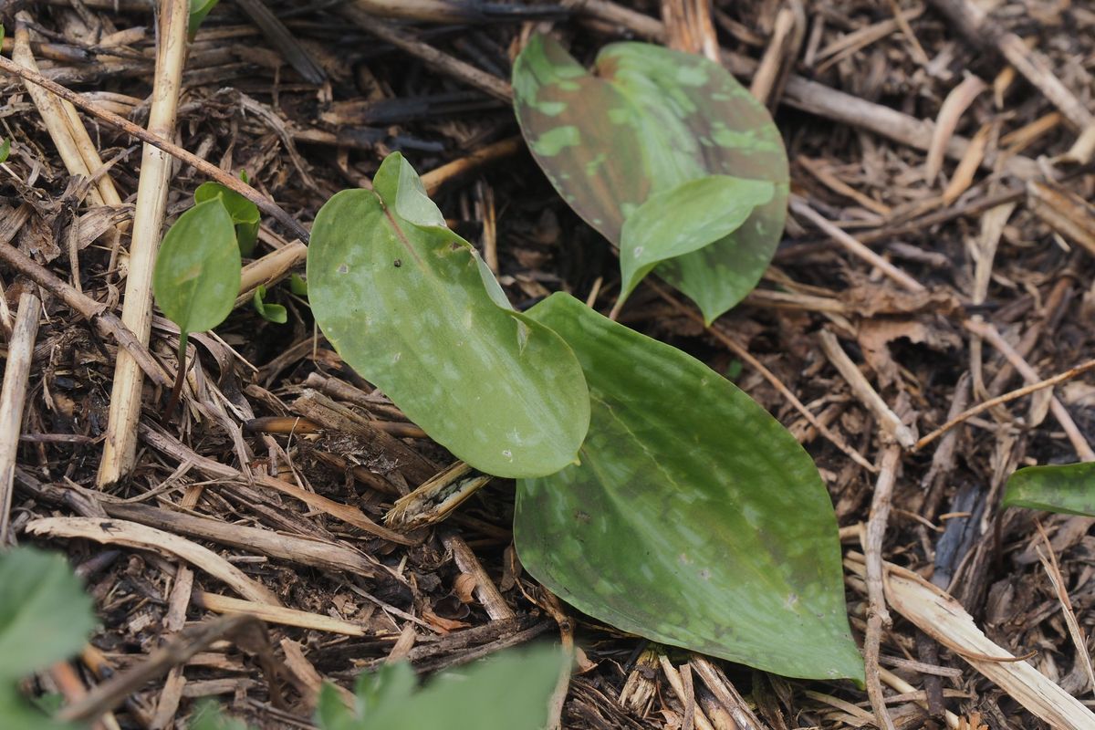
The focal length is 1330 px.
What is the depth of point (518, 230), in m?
0.31
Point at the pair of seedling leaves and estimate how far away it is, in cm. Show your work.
Position in the image: (207, 263)
Opposite edges: (181, 361), (245, 175)
Span in pixels = √((245 − 181)² + (361 − 175)²) = 197 px
Physical span ≈ 3.1 cm
Depth = focal length × physical span ÷ span in pixels = 1330 × 3.1 ÷ 197 = 20.9 cm
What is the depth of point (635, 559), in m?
0.24
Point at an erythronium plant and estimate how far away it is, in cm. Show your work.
Position in the image: (592, 438)
Opposite edges: (321, 210), (860, 662)
Span in pixels = √((860 − 321)² + (662 − 210)²) = 703 px
Physical span ≈ 12.4 cm
Depth = focal length × physical span ÷ span in pixels = 1330 × 12.4 ÷ 703 = 23.5 cm
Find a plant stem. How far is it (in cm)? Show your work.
Position in the image: (177, 378)
Opposite edges: (169, 419), (185, 333)
Span in pixels = √((185 − 169)² + (419 − 333)²) = 87 px
Physical span ≈ 1.5 cm
Depth = focal length × physical span ÷ span in pixels = 1330 × 1.5 ÷ 87 = 22.9 cm
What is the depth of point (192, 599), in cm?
21.0
